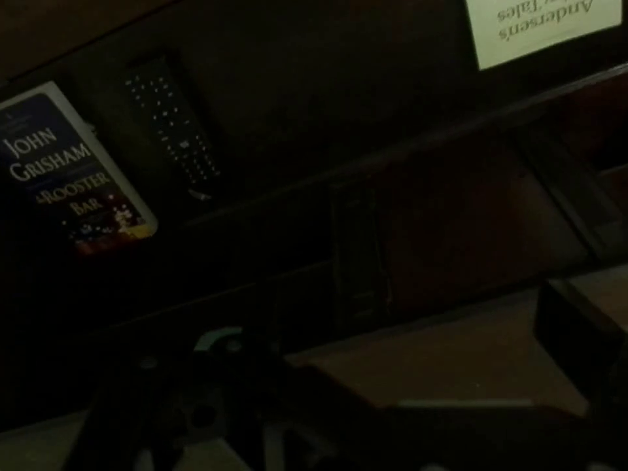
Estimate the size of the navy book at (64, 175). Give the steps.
Physical size ~ 19.1 cm
Endpoints: (6, 101), (119, 245)
Apparent size = sqrt((119 - 6)**2 + (245 - 101)**2) = 183 px
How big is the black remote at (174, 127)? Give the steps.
Physical size ~ 15.7 cm
Endpoints: (140, 64), (211, 197)
Apparent size = sqrt((211 - 140)**2 + (197 - 64)**2) = 151 px
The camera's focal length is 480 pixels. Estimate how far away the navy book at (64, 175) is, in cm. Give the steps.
Depth = focal length * physical size / apparent size = 480 * 19.1 / 183 = 50.1 cm
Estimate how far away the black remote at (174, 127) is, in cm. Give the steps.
Depth = focal length * physical size / apparent size = 480 * 15.7 / 151 = 49.9 cm
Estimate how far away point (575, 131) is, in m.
0.537
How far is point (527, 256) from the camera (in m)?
0.367
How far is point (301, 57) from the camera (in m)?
0.484
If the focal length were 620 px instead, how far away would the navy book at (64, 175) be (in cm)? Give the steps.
Depth = focal length * physical size / apparent size = 620 * 19.1 / 183 = 64.7 cm
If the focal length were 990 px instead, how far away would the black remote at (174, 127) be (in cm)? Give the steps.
Depth = focal length * physical size / apparent size = 990 * 15.7 / 151 = 102.9 cm
